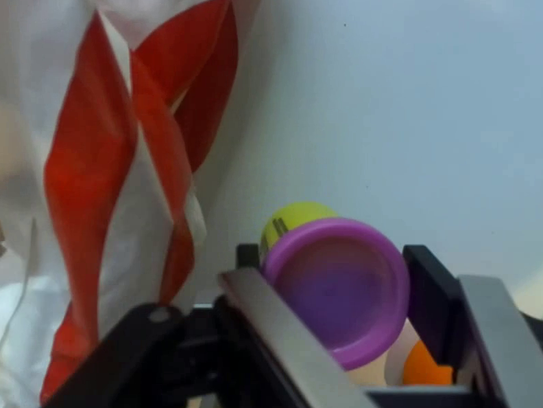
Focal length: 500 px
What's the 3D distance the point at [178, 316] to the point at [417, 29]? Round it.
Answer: 7 inches
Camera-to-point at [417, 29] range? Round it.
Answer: 9 inches
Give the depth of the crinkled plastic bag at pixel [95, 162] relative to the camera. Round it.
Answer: 5 inches
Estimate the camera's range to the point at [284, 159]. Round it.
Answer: 9 inches
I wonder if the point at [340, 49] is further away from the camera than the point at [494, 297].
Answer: Yep
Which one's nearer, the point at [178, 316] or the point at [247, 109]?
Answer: The point at [178, 316]
